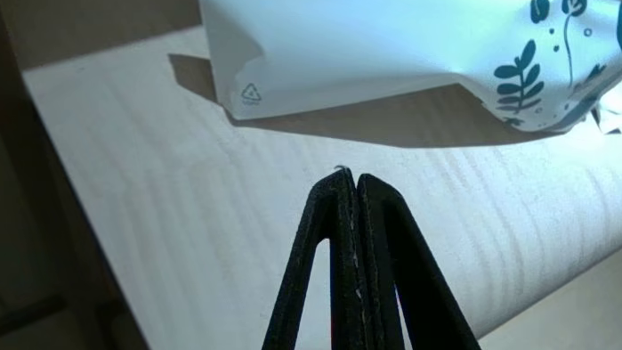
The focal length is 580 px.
How far into the scene is the pale wooden table located at (230,219), counting from the camera?
(A) 50.5 centimeters
(B) 25.9 centimeters
(B) 25.9 centimeters

What's the z-distance of the spot at (486,55) from the camera?
(A) 44.7 centimeters
(B) 26.6 centimeters
(C) 15.8 centimeters
(B) 26.6 centimeters

Find the real distance, not the image one, between the pale wooden table located at (230,219) and the spot at (93,70).
(A) 16.1 centimeters
(B) 10.2 centimeters
(B) 10.2 centimeters

Report the depth difference of the spot at (443,91) with respect to the spot at (158,144).
(A) 6.3 centimeters
(B) 1.5 centimeters
(C) 3.1 centimeters
(A) 6.3 centimeters

Give the depth of the spot at (431,52) relative to the camera.
(A) 49.0 centimeters
(B) 13.8 centimeters
(C) 26.0 centimeters
(C) 26.0 centimeters

How far does the camera sit from the spot at (242,170)?
(A) 39.2 centimeters
(B) 27.5 centimeters
(C) 55.8 centimeters
(B) 27.5 centimeters

How far is the spot at (443,91) located from the spot at (431,52)?
(A) 7.8 centimeters
(B) 16.0 centimeters
(C) 11.2 centimeters
(D) 22.9 centimeters
(A) 7.8 centimeters

Not the pixel distance, the real one: how far is the spot at (486,55) from the spot at (242,170)?
(A) 6.7 centimeters
(B) 22.4 centimeters
(C) 12.2 centimeters
(D) 40.9 centimeters
(C) 12.2 centimeters

